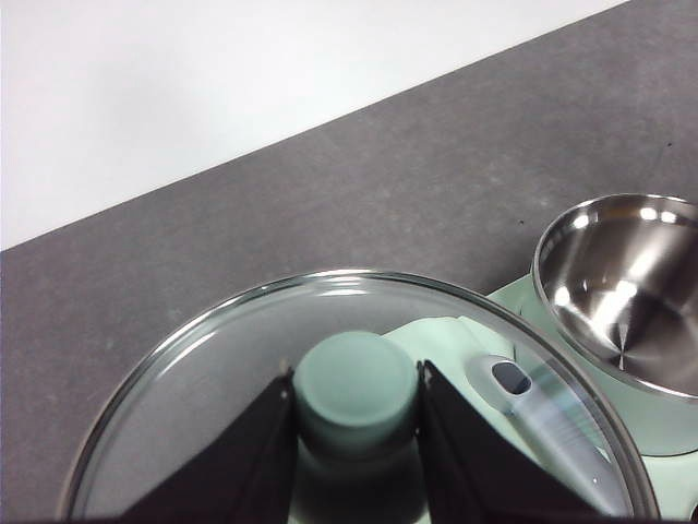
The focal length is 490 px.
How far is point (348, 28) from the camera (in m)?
0.61
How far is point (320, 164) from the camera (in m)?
0.62
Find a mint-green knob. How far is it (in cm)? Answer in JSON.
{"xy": [354, 382], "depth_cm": 11.0}
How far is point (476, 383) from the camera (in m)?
0.17
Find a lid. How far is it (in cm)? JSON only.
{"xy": [192, 386], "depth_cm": 16.5}
